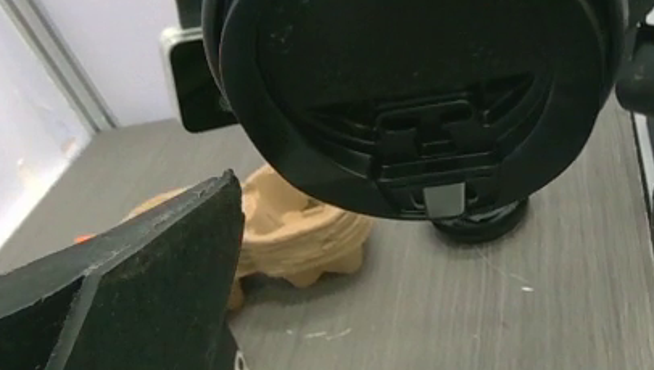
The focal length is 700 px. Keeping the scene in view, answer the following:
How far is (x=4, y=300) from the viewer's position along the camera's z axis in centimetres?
9.3

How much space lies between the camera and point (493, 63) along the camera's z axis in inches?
5.08

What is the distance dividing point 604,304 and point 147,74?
700 mm

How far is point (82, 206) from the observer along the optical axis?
88.0cm

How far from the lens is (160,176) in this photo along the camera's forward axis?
2.844ft

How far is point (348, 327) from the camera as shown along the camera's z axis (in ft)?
1.854

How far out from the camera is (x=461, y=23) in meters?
0.124

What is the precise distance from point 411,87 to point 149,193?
2.421 feet

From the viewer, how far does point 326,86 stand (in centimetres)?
13.9

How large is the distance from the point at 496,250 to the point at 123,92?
63.4cm

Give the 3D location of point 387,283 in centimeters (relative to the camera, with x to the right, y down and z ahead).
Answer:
(5.2, 8.0, 58.3)

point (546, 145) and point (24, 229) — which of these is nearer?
point (546, 145)

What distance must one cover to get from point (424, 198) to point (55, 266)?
7.5cm

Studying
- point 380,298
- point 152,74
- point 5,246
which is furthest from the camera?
point 152,74

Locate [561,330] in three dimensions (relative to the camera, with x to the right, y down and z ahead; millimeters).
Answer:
(165, 103, 480)

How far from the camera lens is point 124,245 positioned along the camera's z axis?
114 mm

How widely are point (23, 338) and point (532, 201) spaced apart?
0.547 metres

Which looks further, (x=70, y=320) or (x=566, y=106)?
(x=566, y=106)

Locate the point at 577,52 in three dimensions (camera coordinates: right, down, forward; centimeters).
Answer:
(4.7, -2.5, 12.4)

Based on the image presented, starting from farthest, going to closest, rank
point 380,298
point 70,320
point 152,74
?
point 152,74, point 380,298, point 70,320

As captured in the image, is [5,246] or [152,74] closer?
[5,246]

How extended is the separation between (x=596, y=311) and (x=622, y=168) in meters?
0.155

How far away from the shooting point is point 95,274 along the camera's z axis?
10.1 centimetres
